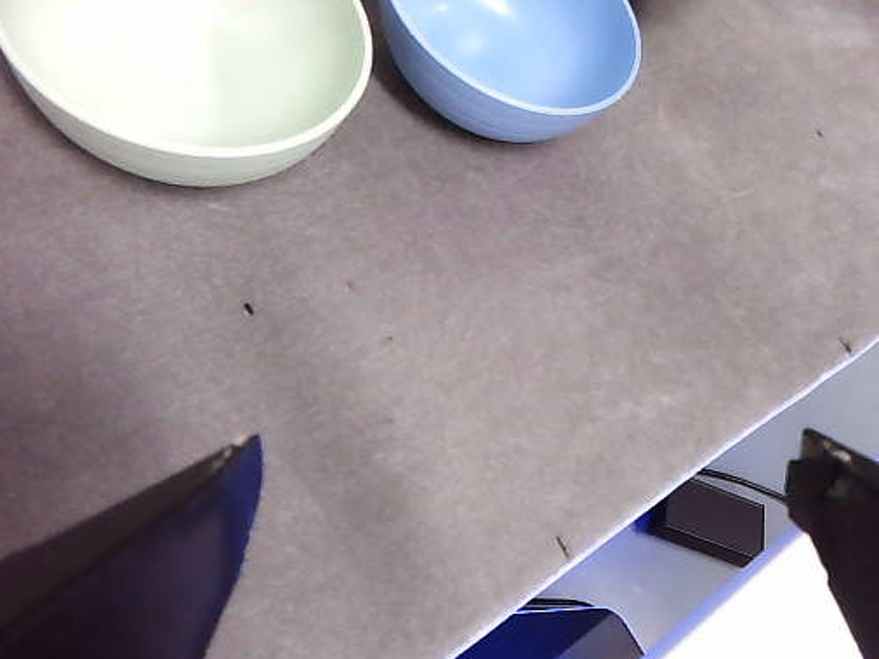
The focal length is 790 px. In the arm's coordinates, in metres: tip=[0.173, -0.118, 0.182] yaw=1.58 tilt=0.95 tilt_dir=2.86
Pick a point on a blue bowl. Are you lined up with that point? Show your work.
Blue bowl: pixel (511, 30)
Spot straight below the gripper: (340, 623)
Gap right in the image ≈ 0.055 m
Gap up in the image ≈ 0.310 m
Image right, in the arm's axes = (cos(yaw), sin(yaw)) = (cos(1.58), sin(1.58)) = (-0.009, 1.000)
Image up, in the arm's axes = (-sin(yaw), cos(yaw)) = (-1.000, -0.009)
Move = gap right · image right + gap up · image up = 0.055 · (-0.009, 1.000) + 0.310 · (-1.000, -0.009) = (-0.310, 0.052) m
Goal = tip + move = (0.173, -0.118) + (-0.310, 0.052) = (-0.137, -0.066) m
Length of the move = √((-0.310)² + 0.052²) = 0.314 m
Lined up (within 0.02 m)? 0.314 ≥ 0.02, so no
